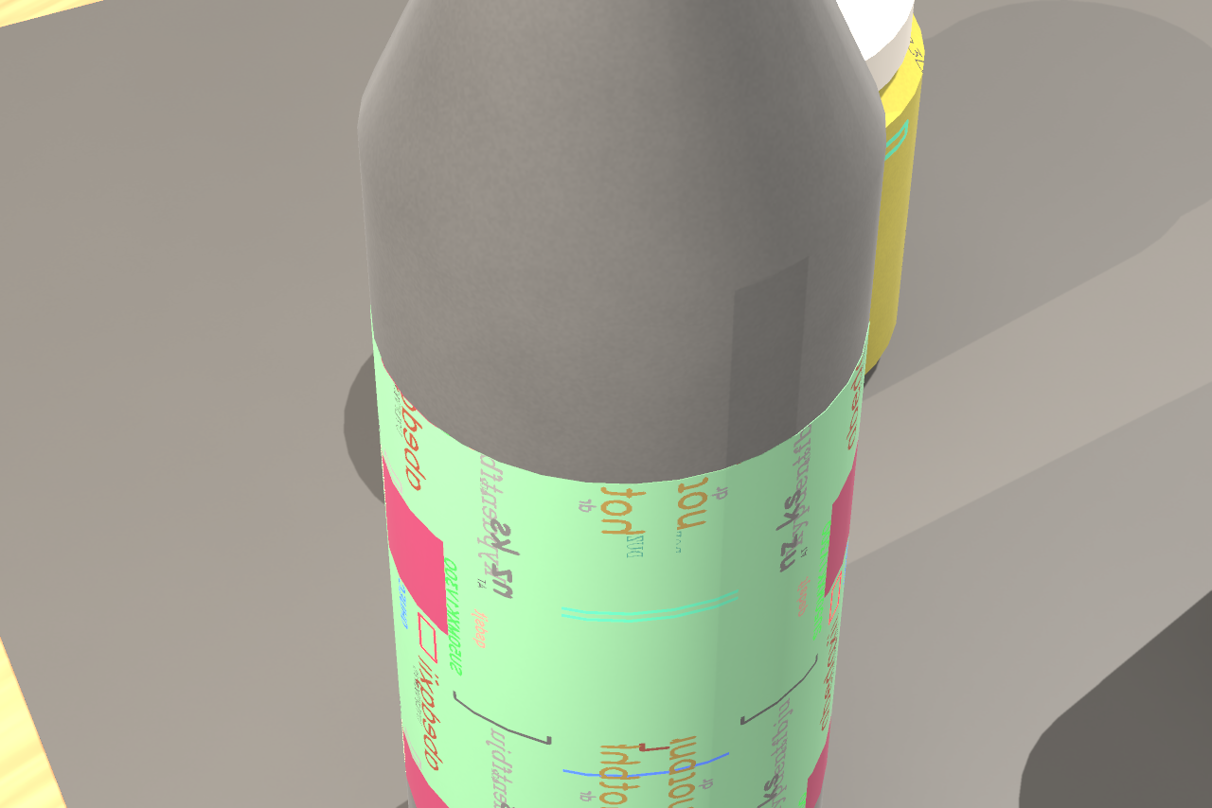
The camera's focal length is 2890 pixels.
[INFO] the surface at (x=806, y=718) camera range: 48 cm
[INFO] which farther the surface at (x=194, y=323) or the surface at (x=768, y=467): the surface at (x=194, y=323)
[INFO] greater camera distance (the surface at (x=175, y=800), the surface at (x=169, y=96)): the surface at (x=169, y=96)
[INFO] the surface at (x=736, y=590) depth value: 44 cm
